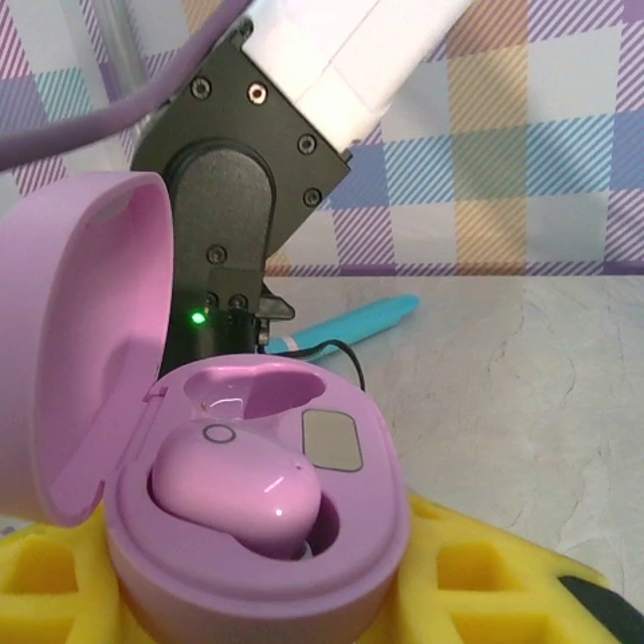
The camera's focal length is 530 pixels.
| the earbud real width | 0.013 meters |
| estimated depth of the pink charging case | 0.074 meters |
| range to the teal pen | 0.565 meters |
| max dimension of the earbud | 0.021 meters |
